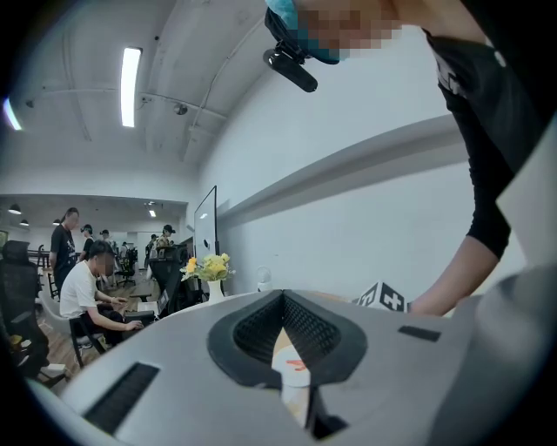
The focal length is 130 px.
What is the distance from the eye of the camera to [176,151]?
2.27m

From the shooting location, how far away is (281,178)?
2.609ft

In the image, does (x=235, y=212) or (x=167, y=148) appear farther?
(x=167, y=148)

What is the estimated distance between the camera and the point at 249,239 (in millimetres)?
1337

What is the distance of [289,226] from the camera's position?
3.139 ft

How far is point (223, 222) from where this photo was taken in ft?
5.98

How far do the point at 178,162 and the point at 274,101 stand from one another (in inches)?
108.56

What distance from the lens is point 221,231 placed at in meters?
1.88

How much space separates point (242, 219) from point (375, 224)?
49.07 inches

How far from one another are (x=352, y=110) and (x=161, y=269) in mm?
2145

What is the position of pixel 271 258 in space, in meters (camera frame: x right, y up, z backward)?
(-0.074, -0.293, -1.093)

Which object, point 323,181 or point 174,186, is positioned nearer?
point 323,181

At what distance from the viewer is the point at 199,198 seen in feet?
7.80

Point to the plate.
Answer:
[291,376]

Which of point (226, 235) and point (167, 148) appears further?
point (167, 148)

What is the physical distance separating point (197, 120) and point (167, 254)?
202.0 cm

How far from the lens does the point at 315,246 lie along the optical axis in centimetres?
80.6

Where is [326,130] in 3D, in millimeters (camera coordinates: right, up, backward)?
(238, 484, -576)
